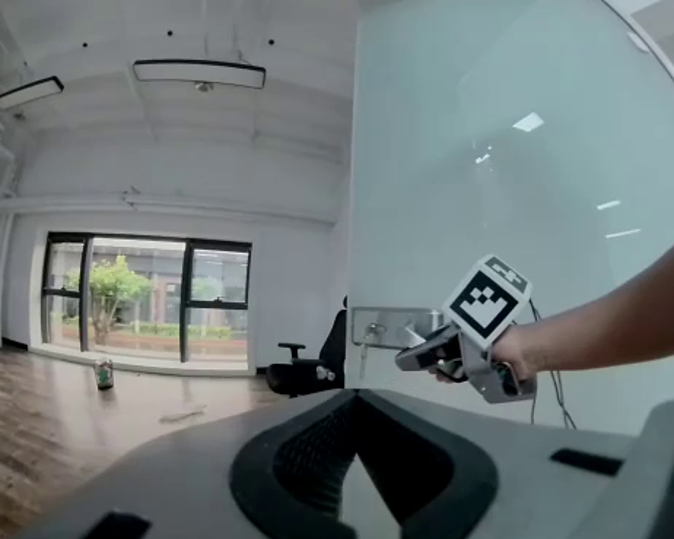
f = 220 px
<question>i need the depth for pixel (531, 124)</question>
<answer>0.497 meters or so.</answer>
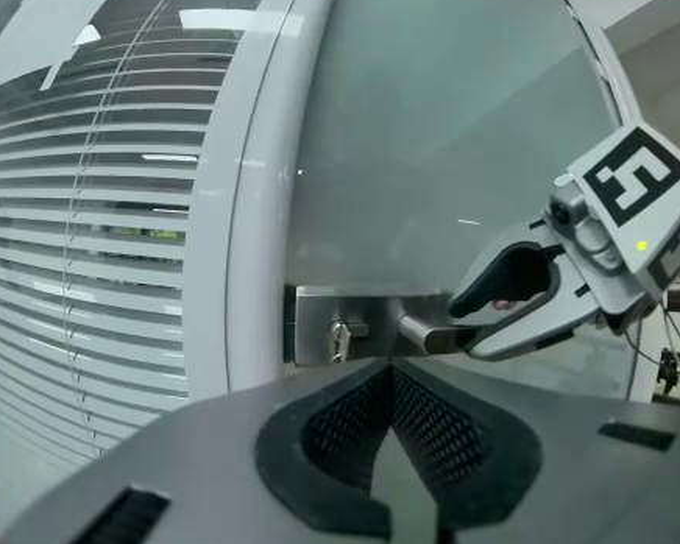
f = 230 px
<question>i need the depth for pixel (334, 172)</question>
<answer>0.229 meters or so.</answer>
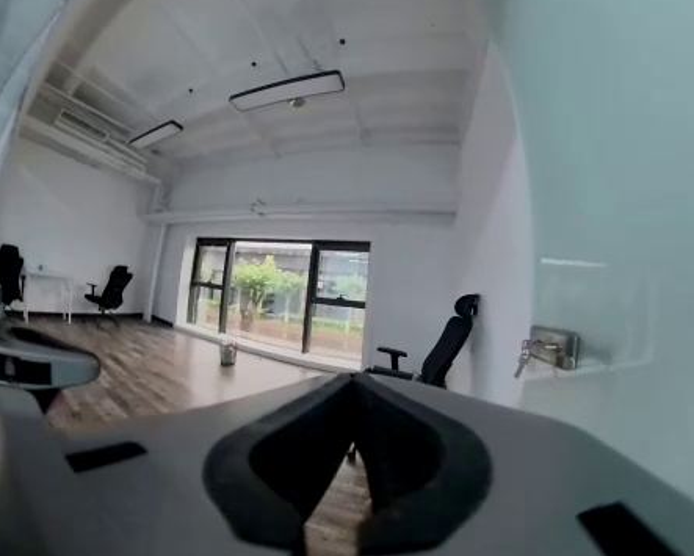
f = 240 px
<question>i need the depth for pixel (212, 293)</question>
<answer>4.127 meters or so.</answer>
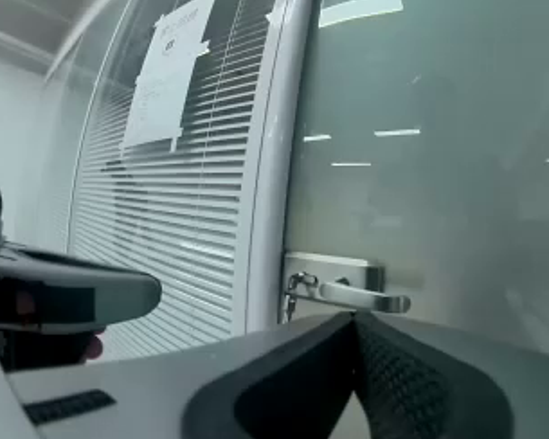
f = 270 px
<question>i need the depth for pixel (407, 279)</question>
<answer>0.348 meters or so.</answer>
